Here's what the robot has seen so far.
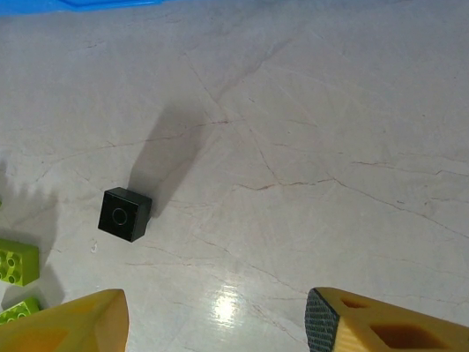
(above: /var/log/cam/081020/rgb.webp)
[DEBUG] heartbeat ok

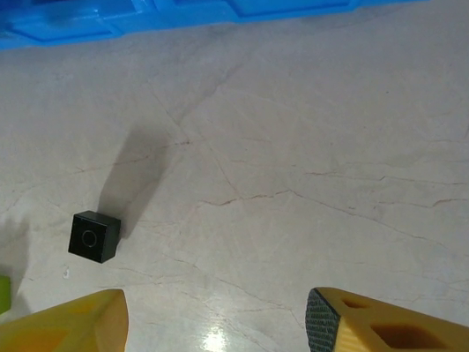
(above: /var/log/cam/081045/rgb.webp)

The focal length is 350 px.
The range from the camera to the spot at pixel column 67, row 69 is 28 cm.
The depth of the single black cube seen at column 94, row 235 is 26 cm.
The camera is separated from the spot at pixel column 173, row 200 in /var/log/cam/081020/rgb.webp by 27 cm.
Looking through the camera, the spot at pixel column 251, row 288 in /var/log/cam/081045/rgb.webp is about 26 cm away.
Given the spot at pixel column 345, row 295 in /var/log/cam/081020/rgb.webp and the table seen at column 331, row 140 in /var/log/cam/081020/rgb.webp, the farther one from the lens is the table seen at column 331, row 140 in /var/log/cam/081020/rgb.webp.
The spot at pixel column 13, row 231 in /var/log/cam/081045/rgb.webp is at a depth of 30 cm.
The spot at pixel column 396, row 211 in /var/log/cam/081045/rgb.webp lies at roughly 23 cm from the camera.
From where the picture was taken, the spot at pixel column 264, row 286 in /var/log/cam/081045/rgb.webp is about 26 cm away.
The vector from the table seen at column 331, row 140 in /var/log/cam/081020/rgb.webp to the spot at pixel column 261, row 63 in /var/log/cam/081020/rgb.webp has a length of 7 cm.
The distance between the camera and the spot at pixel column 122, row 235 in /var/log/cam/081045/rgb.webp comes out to 28 cm.
